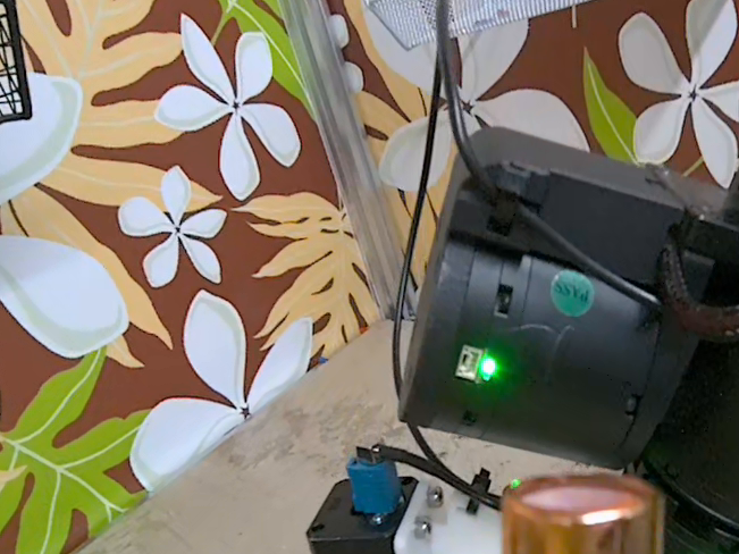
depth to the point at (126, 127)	28.7 inches.
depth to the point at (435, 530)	9.5 inches.
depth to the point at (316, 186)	34.4 inches.
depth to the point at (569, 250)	6.4 inches.
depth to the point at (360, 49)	33.5 inches.
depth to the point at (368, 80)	33.8 inches.
